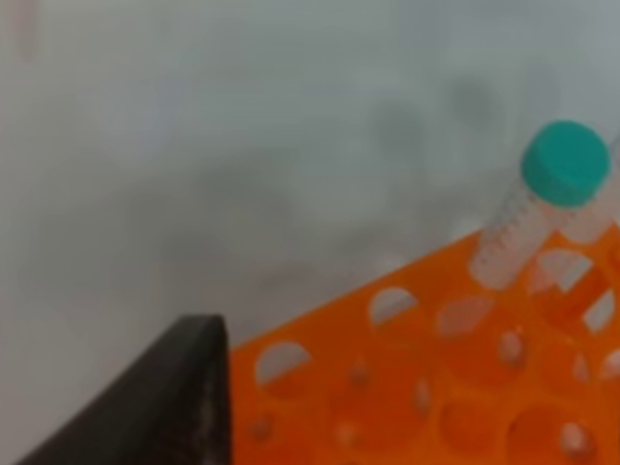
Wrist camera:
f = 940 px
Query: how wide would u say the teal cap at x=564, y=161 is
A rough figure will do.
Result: 2cm
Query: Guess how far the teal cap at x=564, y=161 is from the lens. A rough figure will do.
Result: 23cm
